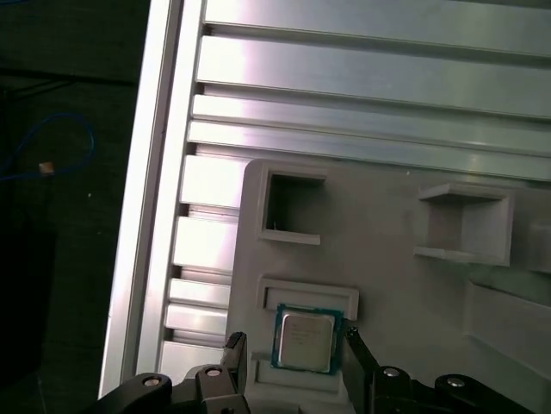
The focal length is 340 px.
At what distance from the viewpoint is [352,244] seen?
0.21 meters

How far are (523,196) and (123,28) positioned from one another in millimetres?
1267

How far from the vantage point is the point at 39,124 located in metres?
1.11

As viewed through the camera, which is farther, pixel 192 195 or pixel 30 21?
pixel 30 21

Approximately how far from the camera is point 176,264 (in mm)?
218

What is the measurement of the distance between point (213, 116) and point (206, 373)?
162mm

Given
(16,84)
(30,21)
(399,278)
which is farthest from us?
(30,21)

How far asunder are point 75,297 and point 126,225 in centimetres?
105.7

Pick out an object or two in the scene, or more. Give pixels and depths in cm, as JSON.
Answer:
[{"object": "cpu", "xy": [306, 339], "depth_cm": 19.2}]

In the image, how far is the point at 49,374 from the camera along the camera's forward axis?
1.08 meters

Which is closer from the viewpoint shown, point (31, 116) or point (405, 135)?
point (405, 135)

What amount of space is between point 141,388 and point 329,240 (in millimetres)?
136

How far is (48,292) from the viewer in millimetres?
1081

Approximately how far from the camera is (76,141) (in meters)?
1.11

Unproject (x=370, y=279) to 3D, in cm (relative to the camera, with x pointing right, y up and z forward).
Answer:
(5.7, -4.1, 20.6)

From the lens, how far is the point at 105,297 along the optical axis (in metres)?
1.08

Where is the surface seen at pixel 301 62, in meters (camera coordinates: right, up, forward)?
(0.017, 0.096, 0.220)

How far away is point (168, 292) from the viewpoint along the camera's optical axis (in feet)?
0.72
